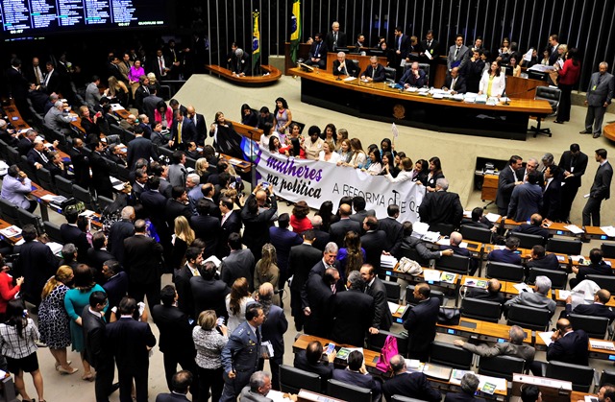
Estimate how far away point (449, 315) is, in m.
7.99
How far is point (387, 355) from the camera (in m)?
7.06
